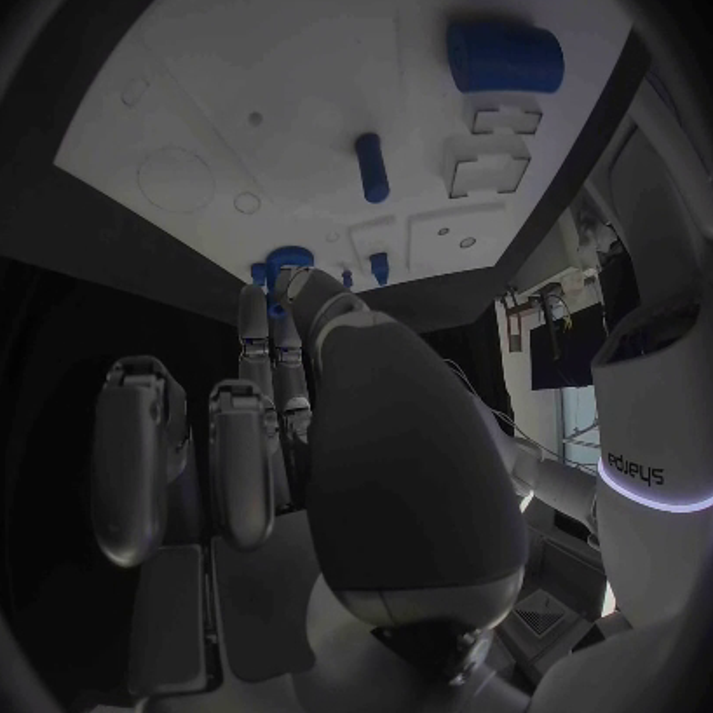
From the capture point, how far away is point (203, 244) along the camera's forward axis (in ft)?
0.659

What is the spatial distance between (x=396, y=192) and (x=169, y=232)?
0.217 m

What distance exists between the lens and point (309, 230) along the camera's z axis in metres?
0.226

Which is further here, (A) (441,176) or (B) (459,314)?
(B) (459,314)

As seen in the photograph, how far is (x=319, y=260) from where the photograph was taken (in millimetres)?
286

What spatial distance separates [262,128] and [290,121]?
0.017m

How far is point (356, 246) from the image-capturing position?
263 mm

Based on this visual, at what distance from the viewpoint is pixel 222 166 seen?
0.132m

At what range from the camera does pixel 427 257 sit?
0.308 metres

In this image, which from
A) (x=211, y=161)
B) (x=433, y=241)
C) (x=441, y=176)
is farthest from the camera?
(x=433, y=241)

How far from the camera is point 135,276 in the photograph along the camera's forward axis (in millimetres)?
199

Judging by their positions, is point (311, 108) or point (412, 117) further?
point (412, 117)

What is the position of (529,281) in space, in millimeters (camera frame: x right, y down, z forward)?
(1028, -360, 1172)

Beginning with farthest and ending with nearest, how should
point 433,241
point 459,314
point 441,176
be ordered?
point 459,314, point 433,241, point 441,176

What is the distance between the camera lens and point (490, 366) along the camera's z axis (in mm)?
1499

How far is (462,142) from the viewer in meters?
0.137

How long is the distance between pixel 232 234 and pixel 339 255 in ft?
0.423

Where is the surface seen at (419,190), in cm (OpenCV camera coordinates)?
(6.0, -12.3, 19.7)

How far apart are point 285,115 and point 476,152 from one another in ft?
0.444

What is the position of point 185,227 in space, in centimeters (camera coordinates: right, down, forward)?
(-15.7, -10.0, 17.0)

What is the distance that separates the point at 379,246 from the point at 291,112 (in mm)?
176

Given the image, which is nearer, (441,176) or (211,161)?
(211,161)

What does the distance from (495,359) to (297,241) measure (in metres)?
1.669
